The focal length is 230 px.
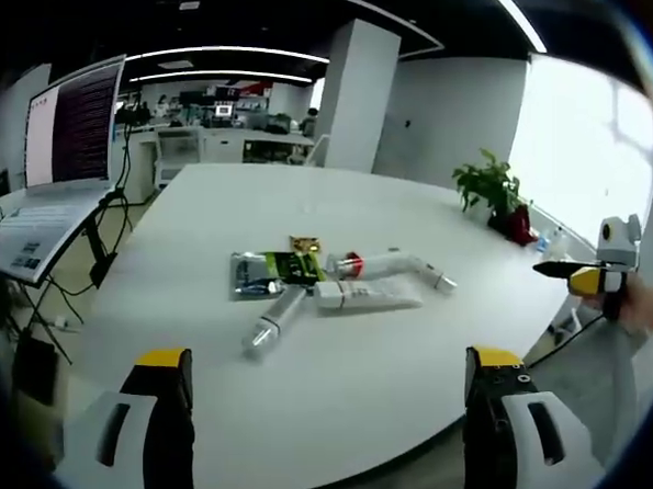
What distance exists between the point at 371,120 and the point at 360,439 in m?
3.297

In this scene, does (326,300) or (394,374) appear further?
(326,300)

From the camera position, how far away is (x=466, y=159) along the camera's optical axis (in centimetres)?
234.9

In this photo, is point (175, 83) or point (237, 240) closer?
point (237, 240)

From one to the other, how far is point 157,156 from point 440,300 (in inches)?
86.36

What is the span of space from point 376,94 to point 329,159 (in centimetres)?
114.0

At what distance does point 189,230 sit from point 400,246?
0.509 meters

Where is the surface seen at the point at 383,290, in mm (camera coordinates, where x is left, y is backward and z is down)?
(-96, -380, 77)

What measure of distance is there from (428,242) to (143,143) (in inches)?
100.46

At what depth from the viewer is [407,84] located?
299.7 cm

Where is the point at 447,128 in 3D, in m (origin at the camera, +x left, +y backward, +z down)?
(-1.607, -2.527, -1.550)

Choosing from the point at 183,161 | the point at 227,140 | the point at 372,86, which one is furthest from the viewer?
the point at 372,86

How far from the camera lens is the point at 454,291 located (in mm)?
437

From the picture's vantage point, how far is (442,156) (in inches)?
105.31

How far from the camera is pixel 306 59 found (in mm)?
4427

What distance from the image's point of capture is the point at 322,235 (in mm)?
547

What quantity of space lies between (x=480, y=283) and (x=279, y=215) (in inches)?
21.53

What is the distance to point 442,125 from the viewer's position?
8.469 ft

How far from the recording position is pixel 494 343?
1.019 ft

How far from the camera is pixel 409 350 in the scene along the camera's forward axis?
293 mm

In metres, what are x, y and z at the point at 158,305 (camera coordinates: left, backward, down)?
(0.249, -0.270, 0.090)

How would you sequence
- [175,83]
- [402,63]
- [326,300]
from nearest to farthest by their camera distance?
[326,300], [402,63], [175,83]

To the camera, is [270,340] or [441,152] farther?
[441,152]
